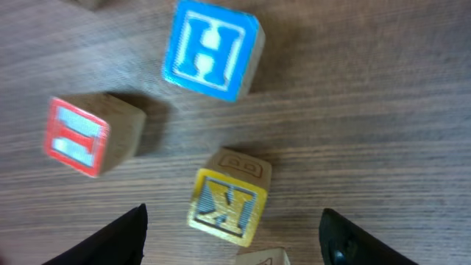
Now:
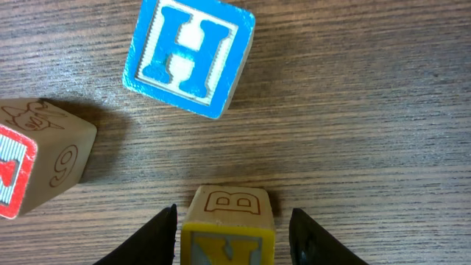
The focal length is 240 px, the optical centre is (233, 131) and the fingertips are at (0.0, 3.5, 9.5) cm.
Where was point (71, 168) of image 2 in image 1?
[128, 144]
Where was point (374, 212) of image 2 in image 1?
[380, 182]
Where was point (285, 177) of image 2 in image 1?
[297, 150]
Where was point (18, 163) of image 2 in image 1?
[96, 138]
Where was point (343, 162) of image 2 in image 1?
[349, 137]
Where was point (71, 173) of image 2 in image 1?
[128, 147]
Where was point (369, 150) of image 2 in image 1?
[374, 127]
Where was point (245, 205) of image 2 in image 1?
[251, 169]
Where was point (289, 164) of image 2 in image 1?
[300, 140]
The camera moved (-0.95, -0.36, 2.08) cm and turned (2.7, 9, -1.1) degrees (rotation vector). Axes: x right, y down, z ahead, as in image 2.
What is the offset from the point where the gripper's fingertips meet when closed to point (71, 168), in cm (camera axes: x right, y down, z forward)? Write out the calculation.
Match in image 1: (128, 144)
Lens distortion: small
Without the rotation = (128, 144) rotated by (-2.7, -9, 1.1) degrees = (78, 154)
Shift in y = 154 - 168 = -14 px
Pixels from centre = 154 - 131 = 23 px
Depth = (focal length * move down - pixels from centre * move ahead) / shift = (240 * (-0.36) - 23 * 2.08) / (-14) = (-86.4 - 47.84) / (-14) = -134.24 / (-14) = 9.6 cm
Right of the camera = (x - centre x) * depth / focal length = (71 - 233) * 9.6 / 240 = -6.5 cm
Down from the camera = (y - centre y) * depth / focal length = (168 - 131) * 9.6 / 240 = 1.5 cm
From the fingertips = (right, down, depth) - fingertips = (-6.5, 1.5, 9.6) - (0.0, 3.5, 9.5) = (-6.5, -2.0, 0.1) cm
Would closing now pinch that exact spot? no
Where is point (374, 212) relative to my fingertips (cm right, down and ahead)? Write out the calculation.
Match in image 1: (380, 182)
Lens distortion: small
Without the rotation = (380, 182) rotated by (-2.7, -9, 1.1) degrees = (333, 192)
Shift in x = 333 - 374 = -41 px
Pixels from centre = 333 - 233 = 100 px
Depth = (focal length * move right - pixels from centre * move ahead) / shift = (240 * (-0.95) - 100 * 2.08) / (-41) = (-228 - 208) / (-41) = -436 / (-41) = 10.6 cm
Right of the camera = (x - centre x) * depth / focal length = (374 - 233) * 10.6 / 240 = 6.2 cm
Down from the camera = (y - centre y) * depth / focal length = (212 - 131) * 10.6 / 240 = 3.6 cm
From the fingertips = (right, down, depth) - fingertips = (6.2, 3.6, 10.6) - (0.0, 3.5, 9.5) = (6.2, 0.1, 1.1) cm
Would closing now pinch that exact spot? no
